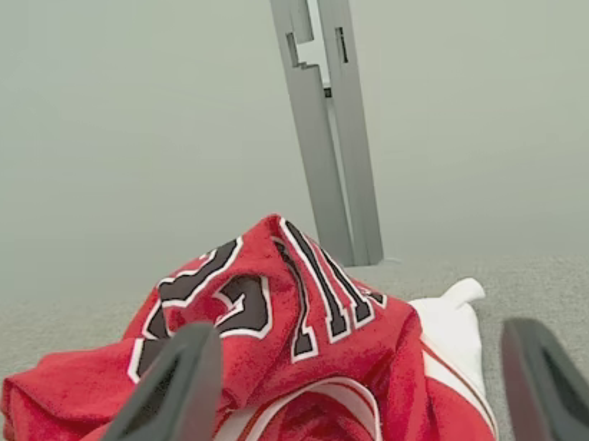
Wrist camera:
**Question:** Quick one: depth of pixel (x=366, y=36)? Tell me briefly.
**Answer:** Somewhere near 28.8 in.

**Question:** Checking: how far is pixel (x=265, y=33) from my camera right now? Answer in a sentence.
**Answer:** I'd estimate 30.0 in.

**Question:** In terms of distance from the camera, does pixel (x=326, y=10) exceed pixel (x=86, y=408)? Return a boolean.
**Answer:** true

